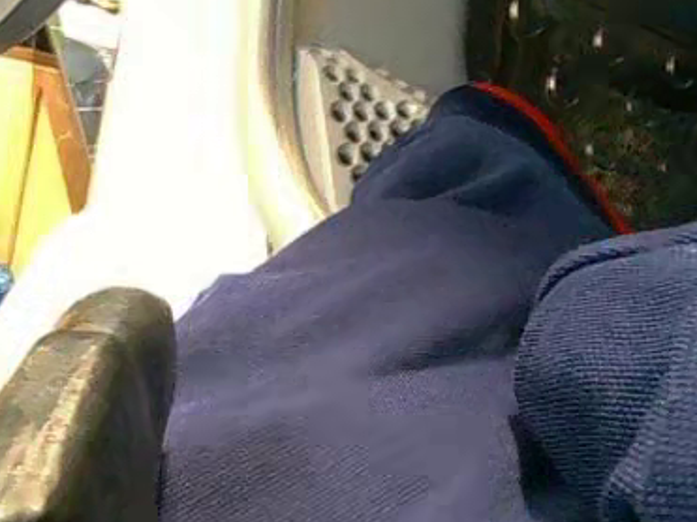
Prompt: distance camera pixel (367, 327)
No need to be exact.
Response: 5 inches

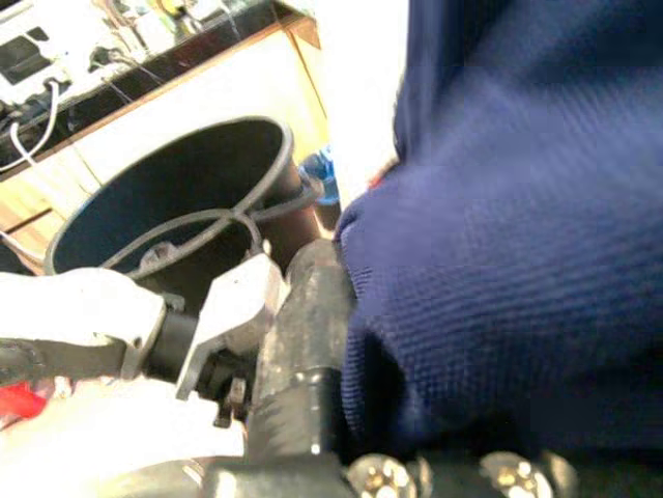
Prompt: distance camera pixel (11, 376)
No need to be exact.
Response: 8 inches

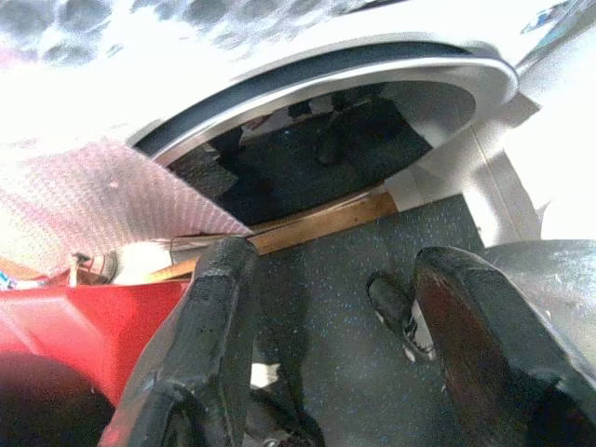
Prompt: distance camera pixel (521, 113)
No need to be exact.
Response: 19 inches

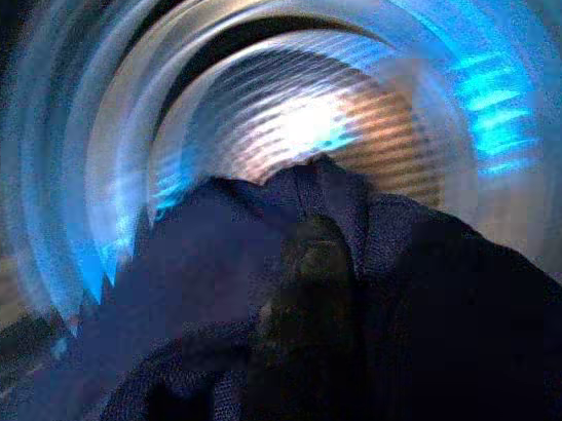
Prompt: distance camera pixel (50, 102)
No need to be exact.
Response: 15 inches

